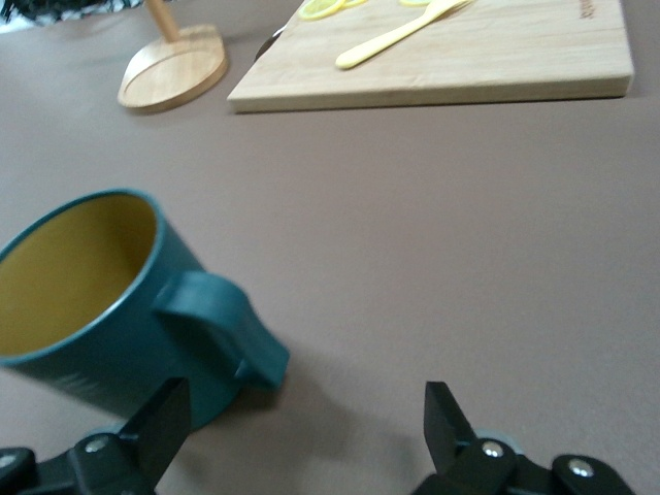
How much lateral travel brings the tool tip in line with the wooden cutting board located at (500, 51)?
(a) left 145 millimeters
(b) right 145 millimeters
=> b
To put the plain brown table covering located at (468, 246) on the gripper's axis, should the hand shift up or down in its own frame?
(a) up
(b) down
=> a
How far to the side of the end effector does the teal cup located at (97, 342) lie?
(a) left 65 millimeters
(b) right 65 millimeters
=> a
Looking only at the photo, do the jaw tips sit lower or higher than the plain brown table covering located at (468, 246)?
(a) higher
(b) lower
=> b
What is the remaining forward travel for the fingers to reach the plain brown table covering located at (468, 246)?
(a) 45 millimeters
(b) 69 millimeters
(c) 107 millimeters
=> b
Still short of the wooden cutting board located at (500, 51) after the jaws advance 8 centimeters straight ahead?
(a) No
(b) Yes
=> b
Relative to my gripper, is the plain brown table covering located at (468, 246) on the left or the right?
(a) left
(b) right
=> b
